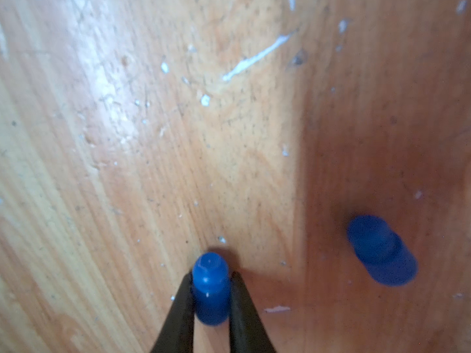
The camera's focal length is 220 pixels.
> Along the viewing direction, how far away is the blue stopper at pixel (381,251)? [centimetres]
7.4 cm.
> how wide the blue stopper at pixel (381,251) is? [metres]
Around 0.015 m across.
